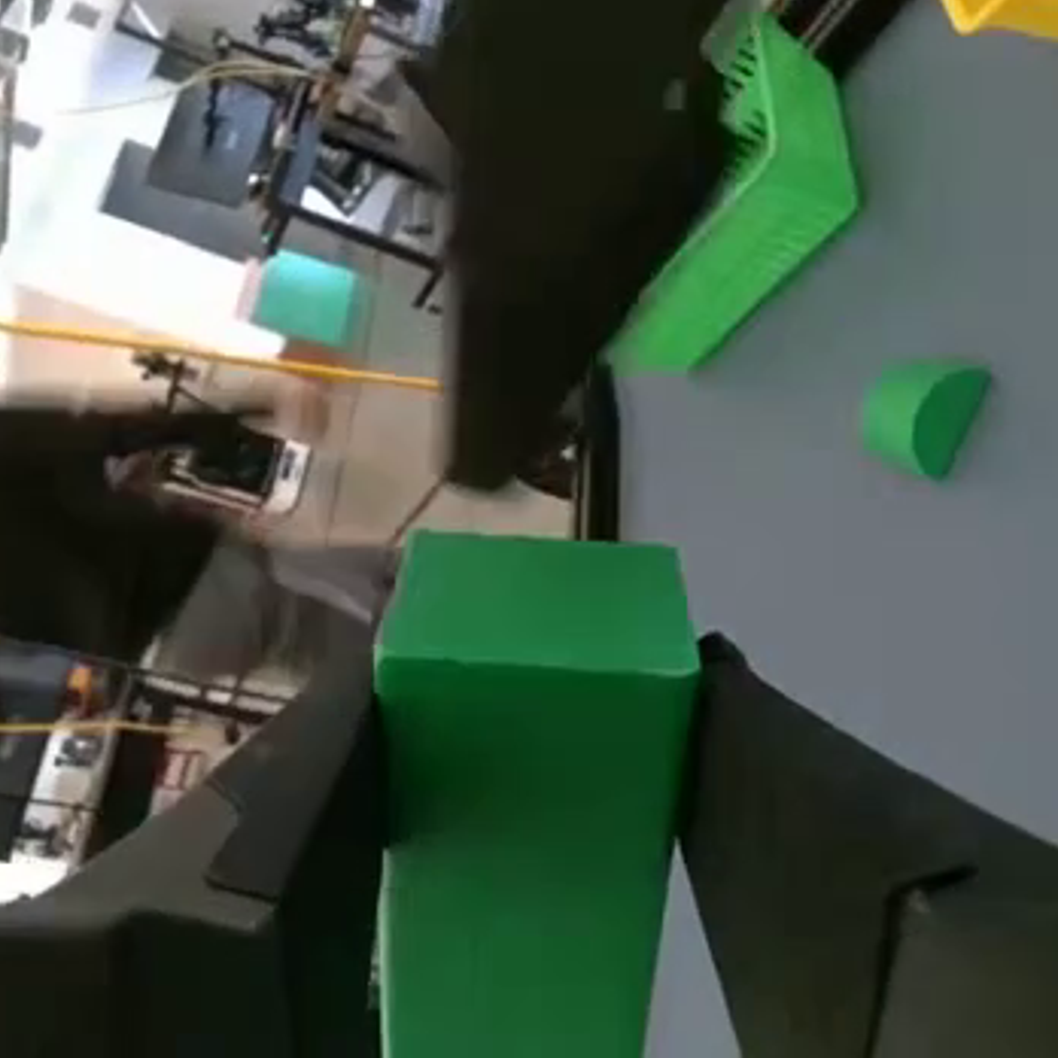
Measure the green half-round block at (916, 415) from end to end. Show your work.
Physical size ≈ 3.5 cm
Edges: (894, 464), (941, 362)
Apparent size = √((941 - 894)² + (464 - 362)²) = 112 px
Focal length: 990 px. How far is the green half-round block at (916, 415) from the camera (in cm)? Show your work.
Distance from the camera = focal length · physical size / apparent size = 990 · 3.5 / 112 = 30.9 cm
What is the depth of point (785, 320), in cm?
43.1
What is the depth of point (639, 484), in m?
0.517
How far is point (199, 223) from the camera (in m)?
4.189
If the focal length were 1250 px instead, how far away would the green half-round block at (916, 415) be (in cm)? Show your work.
Distance from the camera = focal length · physical size / apparent size = 1250 · 3.5 / 112 = 39.1 cm
